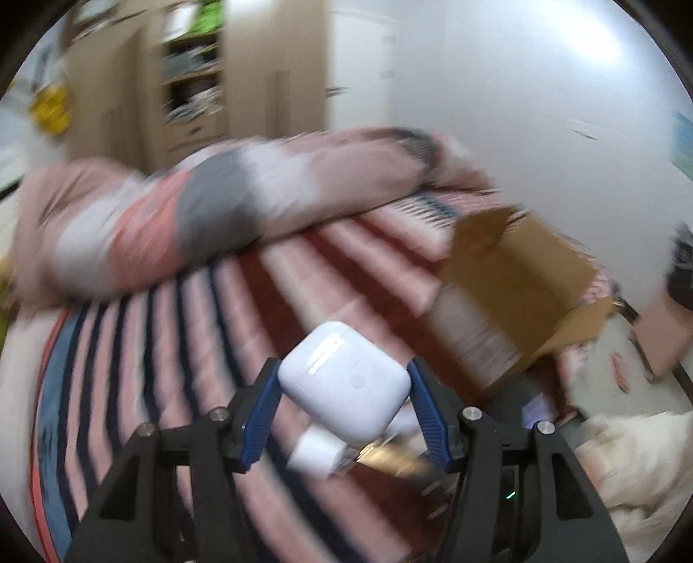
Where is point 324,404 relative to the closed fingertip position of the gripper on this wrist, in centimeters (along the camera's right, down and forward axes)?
(-0.8, 1.0, -3.1)

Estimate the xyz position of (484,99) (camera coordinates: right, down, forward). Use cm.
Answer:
(115.6, -161.1, 153.7)

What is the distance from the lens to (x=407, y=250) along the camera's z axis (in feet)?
1.757

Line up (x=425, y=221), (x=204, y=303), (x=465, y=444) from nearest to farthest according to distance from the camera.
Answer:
(x=465, y=444), (x=204, y=303), (x=425, y=221)

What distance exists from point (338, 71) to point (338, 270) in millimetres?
2687

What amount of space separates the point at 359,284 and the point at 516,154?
2022 millimetres

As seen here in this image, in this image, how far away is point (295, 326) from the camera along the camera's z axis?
373 mm

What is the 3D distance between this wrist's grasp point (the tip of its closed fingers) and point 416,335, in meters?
0.255

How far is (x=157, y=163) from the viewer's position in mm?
1188

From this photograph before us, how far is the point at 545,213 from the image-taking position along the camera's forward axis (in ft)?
4.984

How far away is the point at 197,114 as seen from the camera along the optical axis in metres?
1.366

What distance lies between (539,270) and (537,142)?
6.151 feet

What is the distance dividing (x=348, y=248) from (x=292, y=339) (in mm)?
253

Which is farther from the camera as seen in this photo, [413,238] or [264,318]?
[413,238]

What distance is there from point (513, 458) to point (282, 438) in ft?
0.824

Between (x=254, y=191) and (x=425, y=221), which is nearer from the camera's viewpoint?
(x=254, y=191)

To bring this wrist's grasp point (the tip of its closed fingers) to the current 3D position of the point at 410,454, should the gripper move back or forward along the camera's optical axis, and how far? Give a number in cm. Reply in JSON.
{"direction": "forward", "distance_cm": 11.2}

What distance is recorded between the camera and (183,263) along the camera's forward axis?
1.551ft

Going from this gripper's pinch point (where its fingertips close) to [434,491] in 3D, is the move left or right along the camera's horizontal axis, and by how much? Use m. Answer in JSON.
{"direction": "right", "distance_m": 0.084}

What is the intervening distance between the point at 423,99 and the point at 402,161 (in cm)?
218.1

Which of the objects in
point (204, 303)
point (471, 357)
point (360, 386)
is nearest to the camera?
point (360, 386)

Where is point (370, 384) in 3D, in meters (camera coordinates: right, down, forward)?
(0.010, 0.038, 0.105)

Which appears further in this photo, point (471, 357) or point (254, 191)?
point (254, 191)

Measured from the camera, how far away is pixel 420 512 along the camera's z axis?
0.633 feet

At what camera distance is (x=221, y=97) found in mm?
1384

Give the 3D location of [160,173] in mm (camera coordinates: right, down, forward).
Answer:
(-782, -508, 836)

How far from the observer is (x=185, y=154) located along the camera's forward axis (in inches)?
59.34
